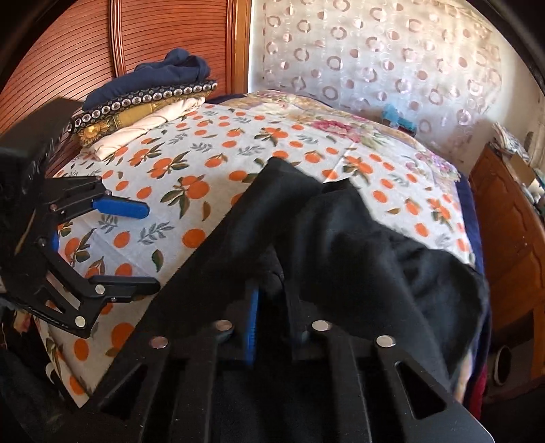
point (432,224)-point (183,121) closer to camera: point (432,224)
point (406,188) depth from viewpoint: 0.237 m
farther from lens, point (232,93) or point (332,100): point (332,100)
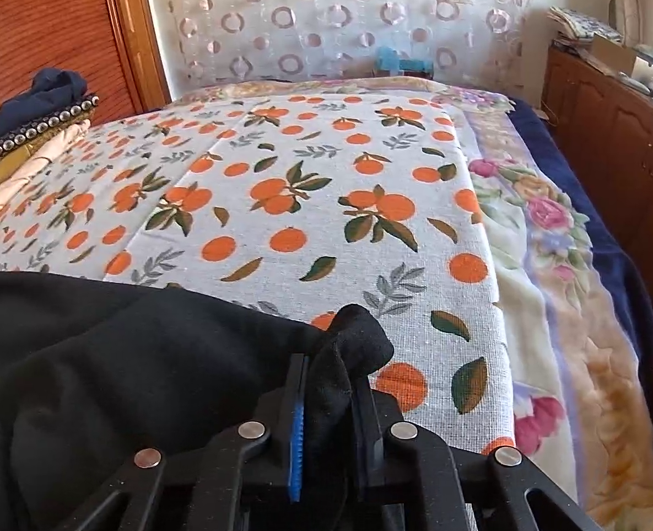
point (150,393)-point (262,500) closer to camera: point (262,500)
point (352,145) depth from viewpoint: 0.265 m
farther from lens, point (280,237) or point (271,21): point (271,21)
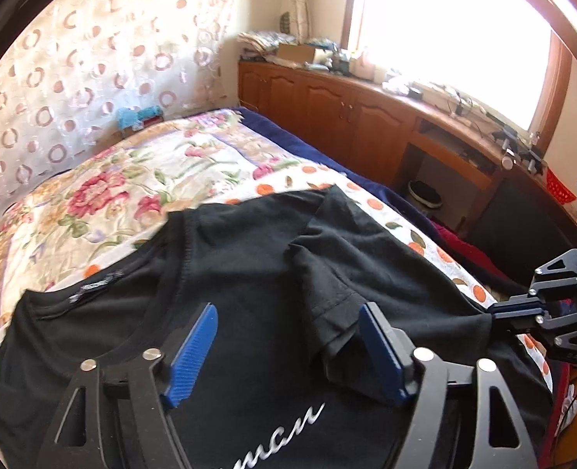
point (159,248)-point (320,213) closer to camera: point (159,248)
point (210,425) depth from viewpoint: 0.104 m
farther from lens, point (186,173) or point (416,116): point (416,116)
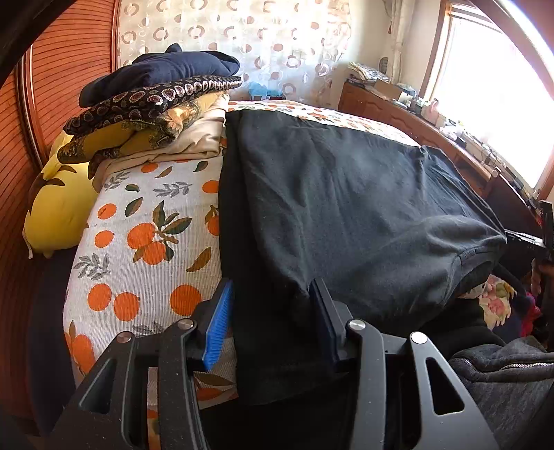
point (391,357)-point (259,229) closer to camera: point (391,357)
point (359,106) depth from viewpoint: 1.755 m
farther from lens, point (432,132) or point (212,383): point (432,132)
